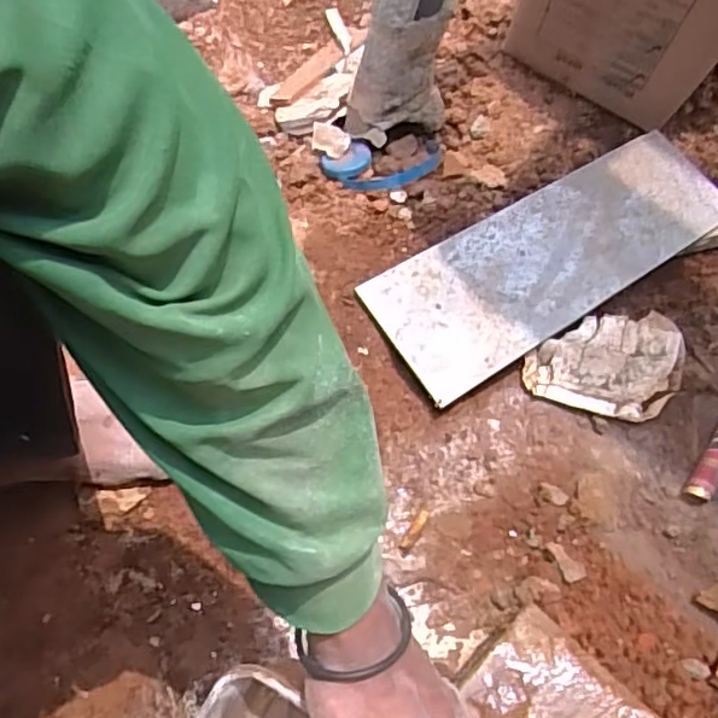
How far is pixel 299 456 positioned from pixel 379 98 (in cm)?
57.0

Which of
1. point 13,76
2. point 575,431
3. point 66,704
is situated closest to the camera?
point 13,76

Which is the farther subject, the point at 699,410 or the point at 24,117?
the point at 699,410

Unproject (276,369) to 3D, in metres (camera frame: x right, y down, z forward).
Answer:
(-0.026, 0.003, 0.222)

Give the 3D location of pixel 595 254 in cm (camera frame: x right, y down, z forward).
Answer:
(24.9, -11.1, 73.7)

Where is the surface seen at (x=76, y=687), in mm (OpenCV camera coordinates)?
(-208, 242, 529)

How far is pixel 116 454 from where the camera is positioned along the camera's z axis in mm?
557

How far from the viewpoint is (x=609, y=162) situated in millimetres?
791

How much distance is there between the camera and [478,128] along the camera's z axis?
827mm

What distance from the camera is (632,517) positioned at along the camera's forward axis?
665 mm

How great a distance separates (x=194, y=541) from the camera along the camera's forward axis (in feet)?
1.939

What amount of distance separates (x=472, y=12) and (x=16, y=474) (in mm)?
762

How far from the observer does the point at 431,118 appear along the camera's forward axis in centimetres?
77.9

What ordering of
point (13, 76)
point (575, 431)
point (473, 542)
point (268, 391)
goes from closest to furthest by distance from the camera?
1. point (13, 76)
2. point (268, 391)
3. point (473, 542)
4. point (575, 431)

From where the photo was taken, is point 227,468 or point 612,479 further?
point 612,479

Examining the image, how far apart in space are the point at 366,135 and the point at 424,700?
1.934 ft

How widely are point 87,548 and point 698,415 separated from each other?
581 millimetres

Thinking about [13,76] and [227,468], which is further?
[227,468]

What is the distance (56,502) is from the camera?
565 millimetres

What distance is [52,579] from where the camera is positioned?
552mm

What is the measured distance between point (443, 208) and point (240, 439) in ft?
1.896

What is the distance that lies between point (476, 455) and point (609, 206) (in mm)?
320

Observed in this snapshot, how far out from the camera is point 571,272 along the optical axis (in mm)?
725
